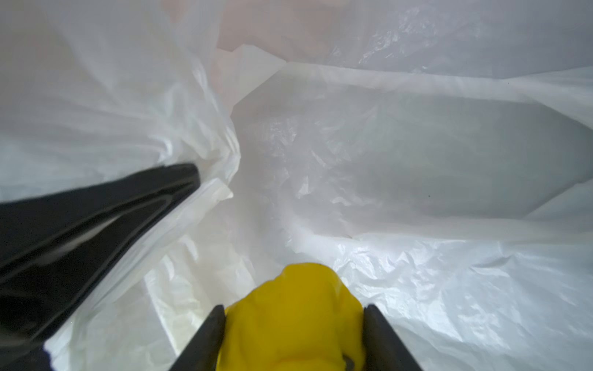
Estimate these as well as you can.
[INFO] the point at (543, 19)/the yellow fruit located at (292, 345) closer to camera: the yellow fruit located at (292, 345)
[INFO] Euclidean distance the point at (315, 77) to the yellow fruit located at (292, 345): 8 inches
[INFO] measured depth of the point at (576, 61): 6 inches
